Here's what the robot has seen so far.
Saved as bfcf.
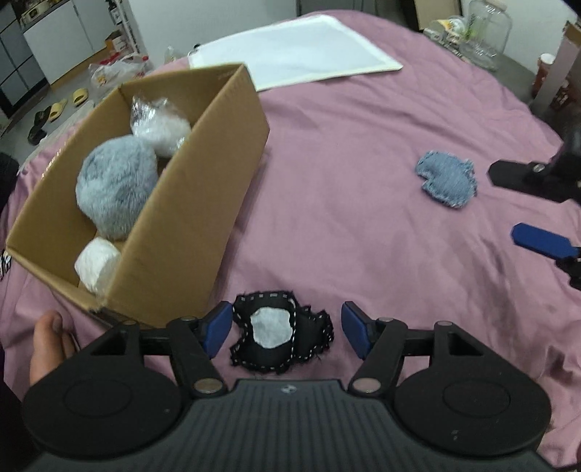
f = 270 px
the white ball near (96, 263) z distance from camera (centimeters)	17
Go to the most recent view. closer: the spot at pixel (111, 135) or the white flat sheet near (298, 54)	spot at pixel (111, 135)
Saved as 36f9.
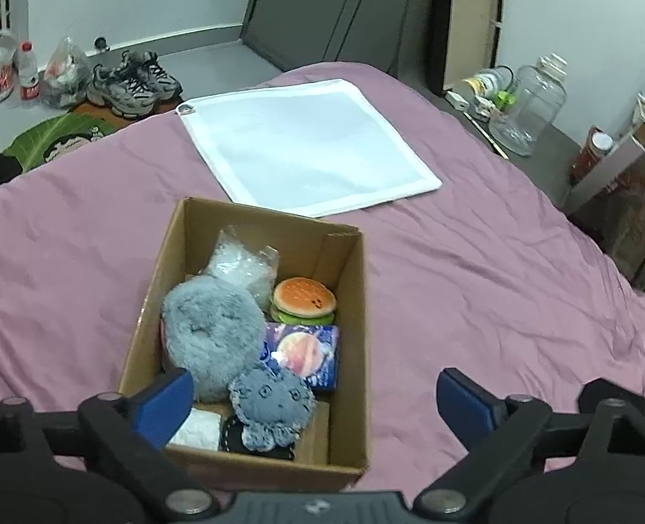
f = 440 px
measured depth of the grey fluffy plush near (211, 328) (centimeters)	31
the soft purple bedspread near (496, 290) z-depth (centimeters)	50
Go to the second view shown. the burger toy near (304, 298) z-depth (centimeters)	37
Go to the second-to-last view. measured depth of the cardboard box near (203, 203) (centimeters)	16
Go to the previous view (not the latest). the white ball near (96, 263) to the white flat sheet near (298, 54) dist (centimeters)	39
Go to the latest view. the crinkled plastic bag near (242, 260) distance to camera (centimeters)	35
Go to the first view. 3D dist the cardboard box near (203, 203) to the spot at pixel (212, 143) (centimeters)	4
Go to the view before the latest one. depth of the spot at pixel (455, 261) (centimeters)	19
